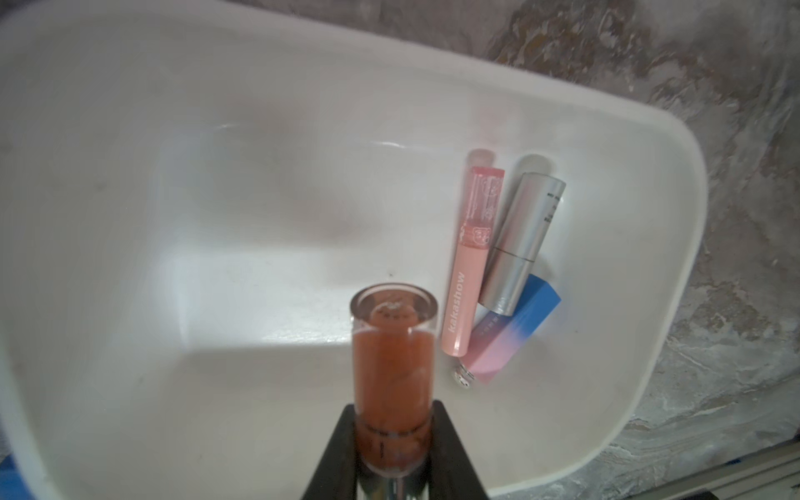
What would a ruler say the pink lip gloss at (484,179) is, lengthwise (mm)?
102 mm.
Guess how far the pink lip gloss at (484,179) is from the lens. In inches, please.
5.7 in.
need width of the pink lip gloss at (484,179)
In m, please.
0.017 m.
